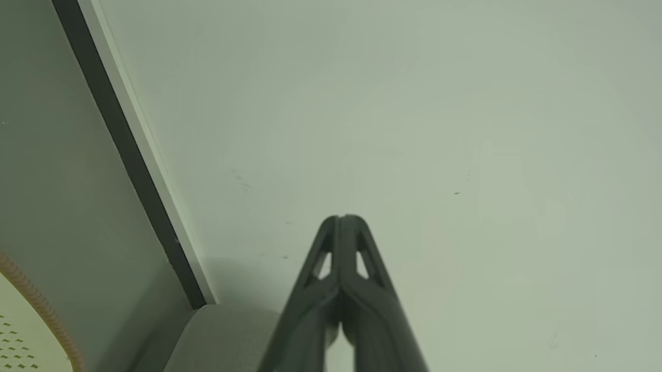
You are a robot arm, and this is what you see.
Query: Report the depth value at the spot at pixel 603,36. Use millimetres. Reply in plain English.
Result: It's 470 mm away.
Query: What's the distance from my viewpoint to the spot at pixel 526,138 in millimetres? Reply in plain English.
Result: About 540 mm from the camera.
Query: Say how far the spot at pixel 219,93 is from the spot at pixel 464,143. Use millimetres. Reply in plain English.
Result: It's about 372 mm.
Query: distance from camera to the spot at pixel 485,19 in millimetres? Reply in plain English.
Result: About 496 mm from the camera.
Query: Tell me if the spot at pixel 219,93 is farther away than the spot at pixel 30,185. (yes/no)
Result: Yes.
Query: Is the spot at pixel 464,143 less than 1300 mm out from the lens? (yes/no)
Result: Yes.
